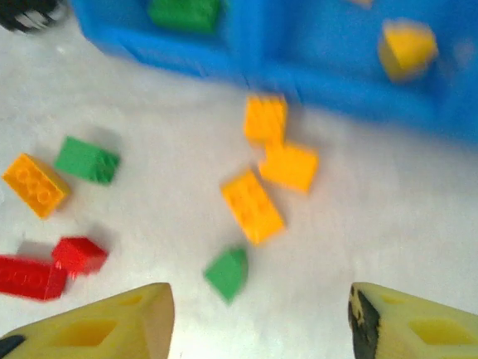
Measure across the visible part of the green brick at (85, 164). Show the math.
Physical size ≈ 3.0 cm
Edges: (81, 177), (93, 145)
Size in the image = √((93 - 81)² + (177 - 145)²) = 34 px
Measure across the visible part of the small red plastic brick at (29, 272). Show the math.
Physical size ≈ 3.1 cm
Edges: (24, 296), (32, 260)
Size in the image = √((32 - 24)² + (296 - 260)²) = 37 px
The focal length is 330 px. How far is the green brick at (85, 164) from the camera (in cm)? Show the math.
Depth = focal length · physical size / size in the image = 330 · 3.0 / 34 = 29.1 cm
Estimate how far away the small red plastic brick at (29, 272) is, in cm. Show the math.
Depth = focal length · physical size / size in the image = 330 · 3.1 / 37 = 27.6 cm
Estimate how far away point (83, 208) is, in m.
0.312
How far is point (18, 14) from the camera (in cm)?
32.0
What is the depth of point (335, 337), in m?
0.258
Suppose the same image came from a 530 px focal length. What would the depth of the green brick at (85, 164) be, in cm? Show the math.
Depth = focal length · physical size / size in the image = 530 · 3.0 / 34 = 46.8 cm
